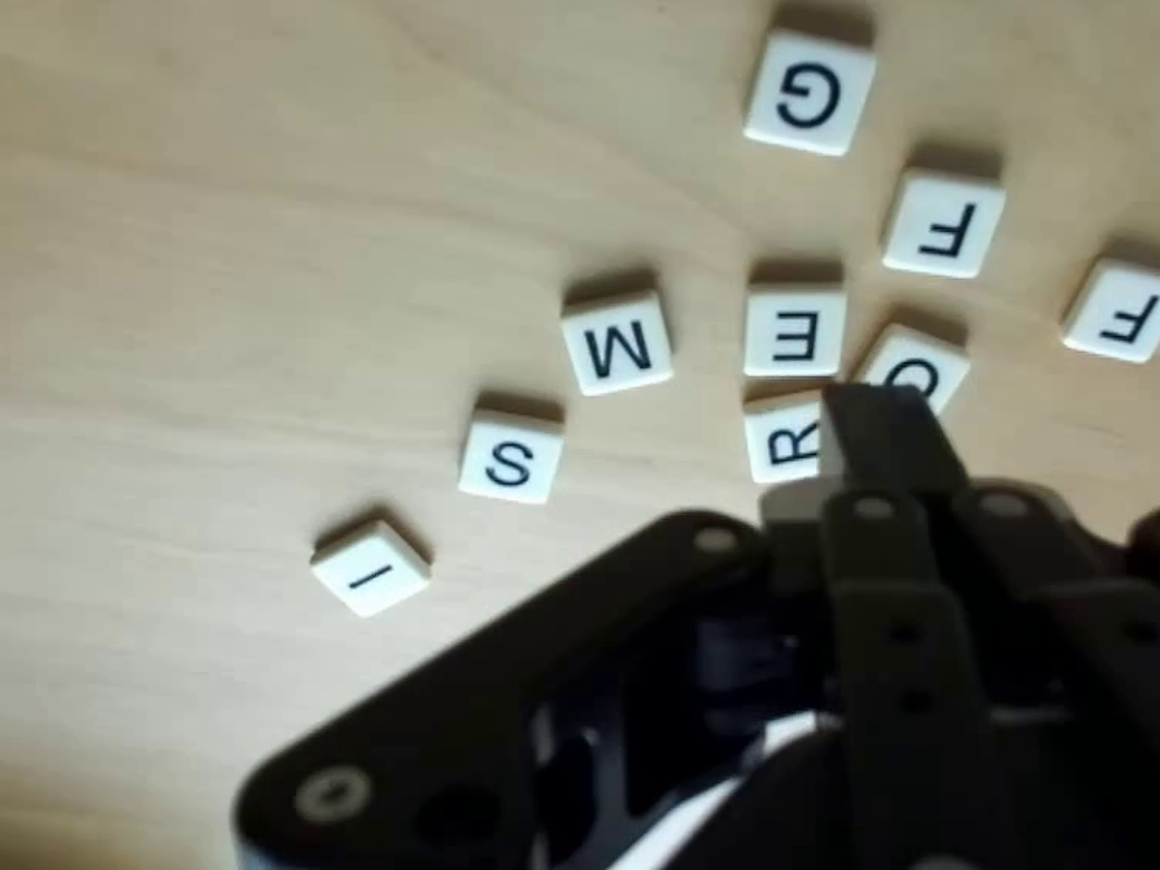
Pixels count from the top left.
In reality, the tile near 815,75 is 1.8 centimetres wide.
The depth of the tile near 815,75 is 18.6 centimetres.
